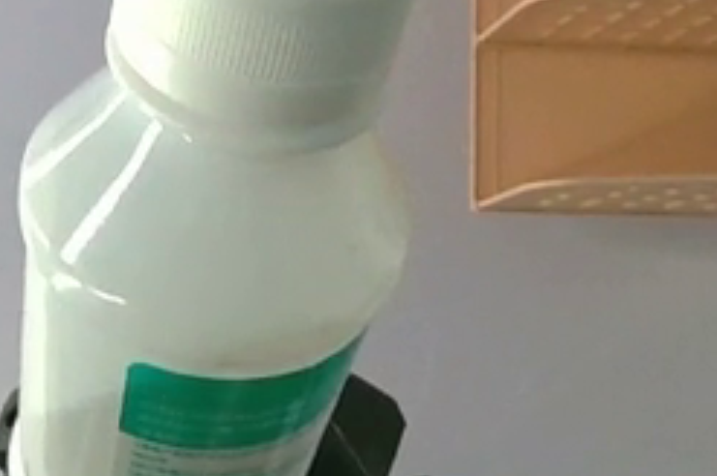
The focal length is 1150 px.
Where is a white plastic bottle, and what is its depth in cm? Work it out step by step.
Pixel: (216, 224)
Endpoints: (36, 134), (395, 275)
Size in the image = sqrt((395 - 36)^2 + (275 - 134)^2) = 386 px
Real size: about 4.3 cm
Depth = focal length * real size / size in the image = 1150 * 4.3 / 386 = 12.8 cm
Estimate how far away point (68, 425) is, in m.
0.142
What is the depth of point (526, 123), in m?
0.555
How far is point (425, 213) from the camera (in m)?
0.656
